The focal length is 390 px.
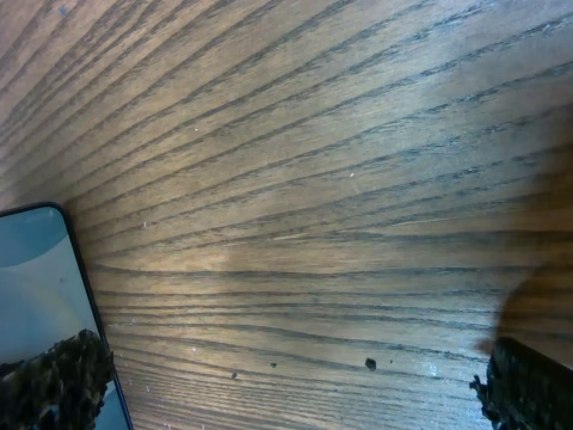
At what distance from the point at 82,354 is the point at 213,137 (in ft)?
0.242

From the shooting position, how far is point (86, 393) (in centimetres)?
8.6

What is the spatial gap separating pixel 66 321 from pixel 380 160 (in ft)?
0.550

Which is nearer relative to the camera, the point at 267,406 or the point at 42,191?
the point at 267,406

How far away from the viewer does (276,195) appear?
0.401ft

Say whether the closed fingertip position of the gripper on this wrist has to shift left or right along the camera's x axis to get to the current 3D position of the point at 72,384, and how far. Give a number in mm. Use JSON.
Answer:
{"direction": "left", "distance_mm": 48}

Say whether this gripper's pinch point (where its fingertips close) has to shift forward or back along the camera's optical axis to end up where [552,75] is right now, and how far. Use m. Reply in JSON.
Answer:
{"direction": "back", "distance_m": 0.017}

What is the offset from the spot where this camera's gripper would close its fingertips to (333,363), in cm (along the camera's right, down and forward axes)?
(1.2, 1.5, 3.4)

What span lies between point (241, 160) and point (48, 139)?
109mm

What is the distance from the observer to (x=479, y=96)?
86mm

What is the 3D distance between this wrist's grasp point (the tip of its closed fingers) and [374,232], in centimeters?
3.9

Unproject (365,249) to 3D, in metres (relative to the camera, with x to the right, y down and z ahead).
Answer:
(0.023, 0.010, 0.111)

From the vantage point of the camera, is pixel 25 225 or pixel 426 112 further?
pixel 25 225

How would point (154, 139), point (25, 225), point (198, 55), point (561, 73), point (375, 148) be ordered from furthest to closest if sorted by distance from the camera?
point (25, 225) > point (154, 139) > point (198, 55) > point (375, 148) > point (561, 73)

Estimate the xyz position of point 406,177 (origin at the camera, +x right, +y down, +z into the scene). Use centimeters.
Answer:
(3.1, -1.0, 9.9)

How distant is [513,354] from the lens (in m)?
0.082

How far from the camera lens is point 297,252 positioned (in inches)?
4.88

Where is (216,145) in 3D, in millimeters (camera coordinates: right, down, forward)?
(-23, -23, 129)

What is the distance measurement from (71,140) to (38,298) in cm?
7.4

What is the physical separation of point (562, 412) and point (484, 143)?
0.056 metres

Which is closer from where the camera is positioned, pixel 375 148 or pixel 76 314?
pixel 375 148

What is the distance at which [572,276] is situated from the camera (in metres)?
0.086

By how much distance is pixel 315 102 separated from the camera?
0.107 metres

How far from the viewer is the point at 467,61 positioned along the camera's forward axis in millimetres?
85

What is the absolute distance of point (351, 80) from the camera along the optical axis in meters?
0.100

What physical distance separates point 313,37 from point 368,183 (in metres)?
0.042

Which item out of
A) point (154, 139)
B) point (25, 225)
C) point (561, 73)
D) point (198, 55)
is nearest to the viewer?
point (561, 73)
